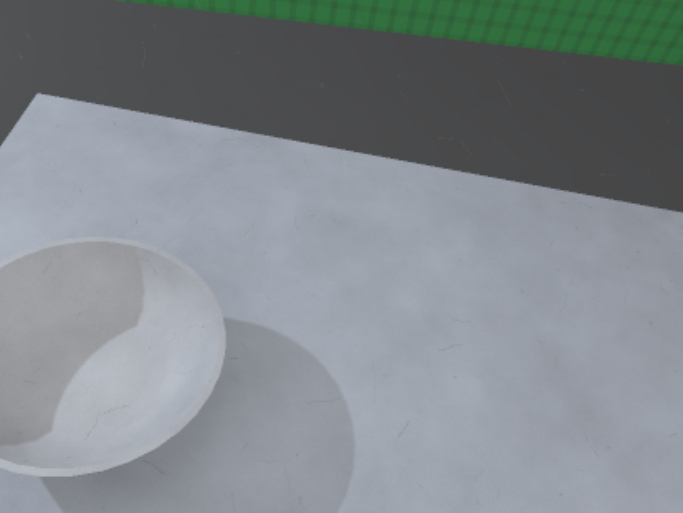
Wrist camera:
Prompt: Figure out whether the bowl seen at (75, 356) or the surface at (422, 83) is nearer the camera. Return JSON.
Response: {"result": "bowl seen at (75, 356)"}

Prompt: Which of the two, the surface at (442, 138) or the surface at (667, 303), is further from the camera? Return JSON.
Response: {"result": "surface at (442, 138)"}

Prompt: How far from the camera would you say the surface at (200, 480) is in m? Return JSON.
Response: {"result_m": 0.253}

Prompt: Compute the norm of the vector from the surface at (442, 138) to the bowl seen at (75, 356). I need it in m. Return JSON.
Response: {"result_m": 0.272}

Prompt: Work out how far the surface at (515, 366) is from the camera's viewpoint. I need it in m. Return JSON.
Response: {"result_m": 0.316}

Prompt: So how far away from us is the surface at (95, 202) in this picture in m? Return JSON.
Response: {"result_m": 0.345}

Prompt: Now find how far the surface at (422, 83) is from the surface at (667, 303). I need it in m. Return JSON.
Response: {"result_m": 0.225}

